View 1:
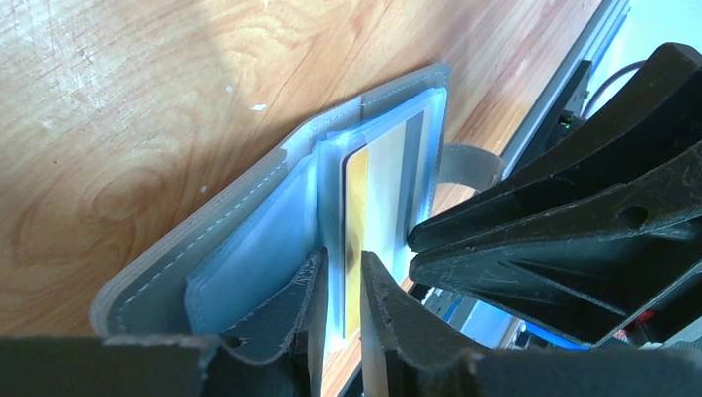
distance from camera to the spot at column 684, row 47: 14.9 centimeters
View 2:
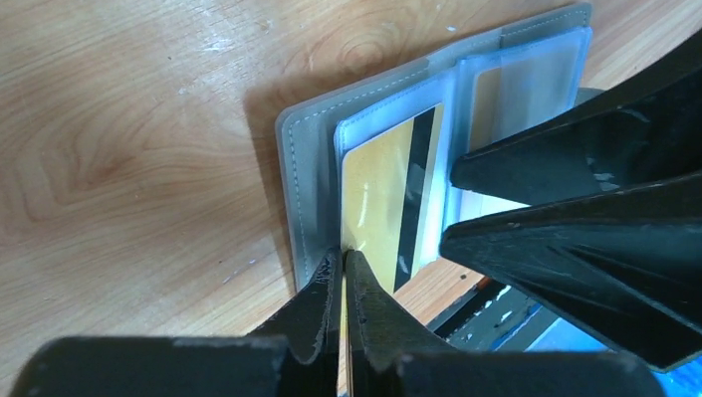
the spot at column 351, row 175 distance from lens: 13.9 centimeters
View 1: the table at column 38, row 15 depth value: 6.7 centimeters
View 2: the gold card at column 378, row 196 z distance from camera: 15.2 centimeters
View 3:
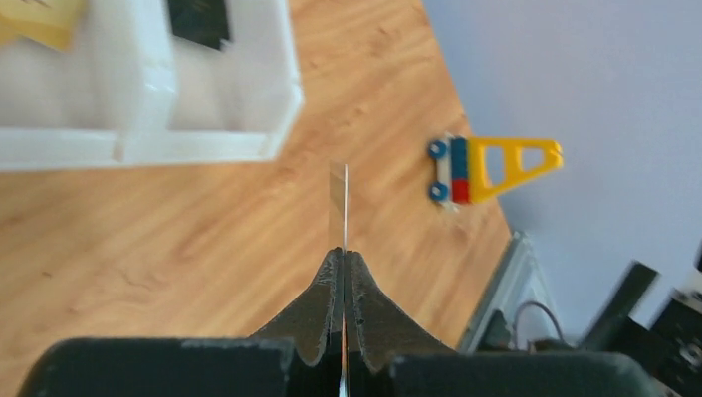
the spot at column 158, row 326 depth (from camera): 32.3 centimeters
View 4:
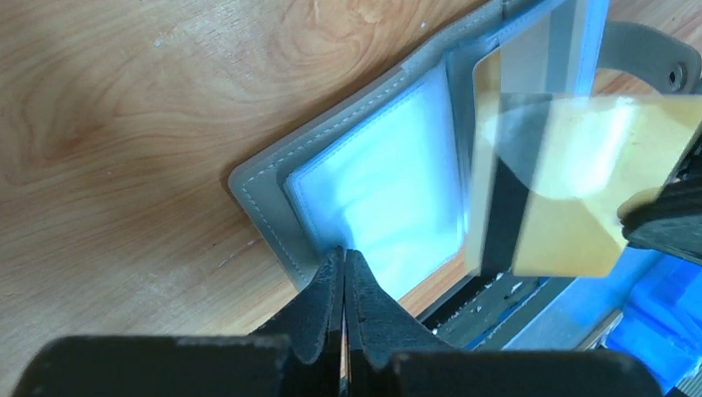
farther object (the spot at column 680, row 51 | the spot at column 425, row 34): the spot at column 680, row 51
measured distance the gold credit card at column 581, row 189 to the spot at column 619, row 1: 11.2 centimeters
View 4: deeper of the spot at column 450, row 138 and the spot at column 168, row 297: the spot at column 450, row 138
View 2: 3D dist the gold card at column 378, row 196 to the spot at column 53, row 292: 10.0 centimeters
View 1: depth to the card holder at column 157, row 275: 9.7 centimeters
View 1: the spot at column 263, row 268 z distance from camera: 12.2 centimeters
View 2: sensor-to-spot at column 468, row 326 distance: 28.7 centimeters
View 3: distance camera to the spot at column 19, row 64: 27.7 centimeters
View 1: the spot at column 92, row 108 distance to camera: 7.8 centimeters
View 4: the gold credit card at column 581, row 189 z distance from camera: 12.8 centimeters
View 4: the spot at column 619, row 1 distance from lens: 18.7 centimeters
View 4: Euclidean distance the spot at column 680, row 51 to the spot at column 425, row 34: 10.1 centimeters
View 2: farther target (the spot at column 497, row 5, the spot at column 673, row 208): the spot at column 497, row 5
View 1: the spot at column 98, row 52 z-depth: 7.6 centimeters
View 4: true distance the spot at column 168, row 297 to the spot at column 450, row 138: 10.2 centimeters
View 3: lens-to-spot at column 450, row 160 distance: 62.7 centimeters
